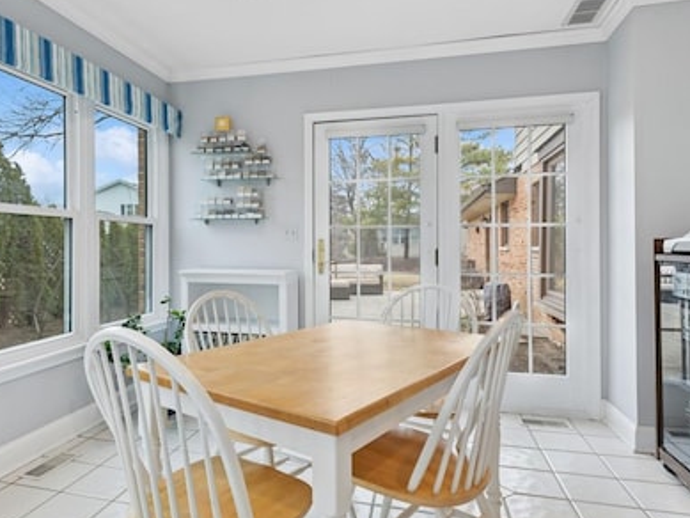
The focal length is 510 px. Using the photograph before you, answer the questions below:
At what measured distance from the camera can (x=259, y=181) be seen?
12.8ft

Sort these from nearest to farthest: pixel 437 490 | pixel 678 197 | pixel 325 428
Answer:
pixel 325 428 → pixel 437 490 → pixel 678 197

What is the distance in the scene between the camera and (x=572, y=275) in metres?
3.62

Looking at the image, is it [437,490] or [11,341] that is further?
[11,341]

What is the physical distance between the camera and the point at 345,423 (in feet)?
3.67

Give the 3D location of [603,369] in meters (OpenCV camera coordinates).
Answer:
(1.67, 0.73, 3.55)

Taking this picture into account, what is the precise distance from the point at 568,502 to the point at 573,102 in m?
2.46

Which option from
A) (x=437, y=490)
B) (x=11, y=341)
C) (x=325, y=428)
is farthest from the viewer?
(x=11, y=341)

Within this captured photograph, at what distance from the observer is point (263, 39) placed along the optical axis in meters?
3.43

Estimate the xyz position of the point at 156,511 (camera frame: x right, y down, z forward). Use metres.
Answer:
(-0.43, 0.58, 1.11)

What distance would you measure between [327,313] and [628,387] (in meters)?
1.93

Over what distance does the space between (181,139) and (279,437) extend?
10.9 feet

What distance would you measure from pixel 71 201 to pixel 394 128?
2.26 metres

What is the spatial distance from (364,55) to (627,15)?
1.58m

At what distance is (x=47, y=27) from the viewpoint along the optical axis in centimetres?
264

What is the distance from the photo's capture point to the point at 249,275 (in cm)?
363

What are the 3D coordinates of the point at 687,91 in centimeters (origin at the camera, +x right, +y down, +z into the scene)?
(183, -91, 301)

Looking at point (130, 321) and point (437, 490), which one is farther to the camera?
point (130, 321)

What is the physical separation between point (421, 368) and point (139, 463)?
0.87 m

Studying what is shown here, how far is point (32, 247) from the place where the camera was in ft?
8.62

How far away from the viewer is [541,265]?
12.0 ft

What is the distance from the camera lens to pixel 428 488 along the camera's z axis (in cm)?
143

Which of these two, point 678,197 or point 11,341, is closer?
point 11,341
